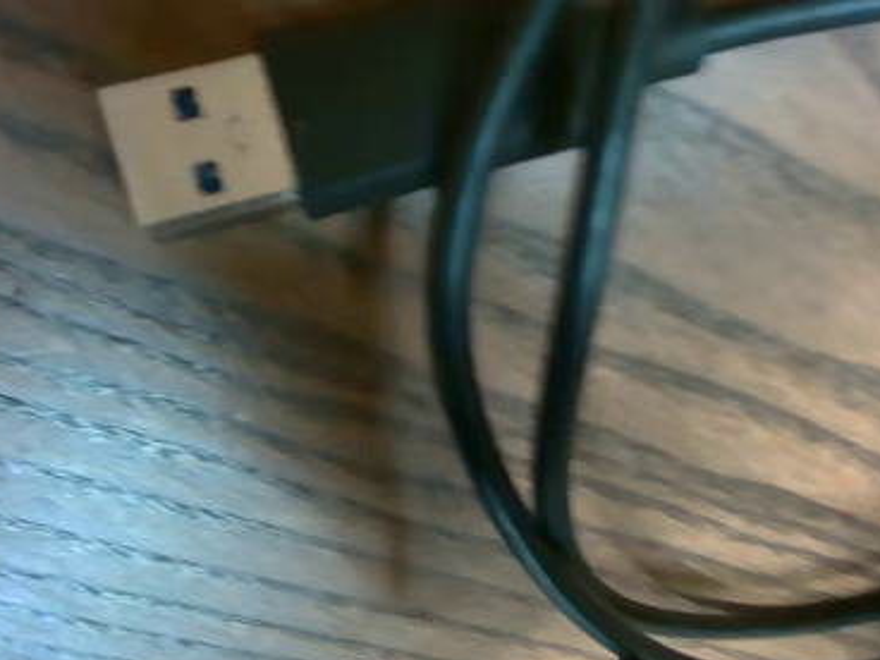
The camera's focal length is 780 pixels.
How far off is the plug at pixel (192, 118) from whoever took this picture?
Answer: Approximately 6.8 centimeters.
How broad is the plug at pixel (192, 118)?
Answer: I'd put it at 1.5 centimeters.
